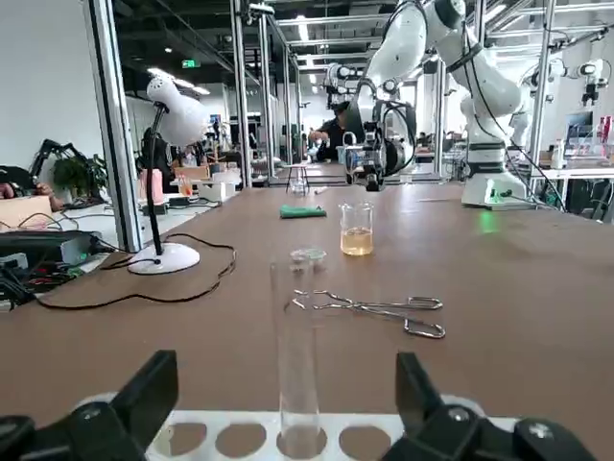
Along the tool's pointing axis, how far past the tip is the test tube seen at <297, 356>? 232 millimeters
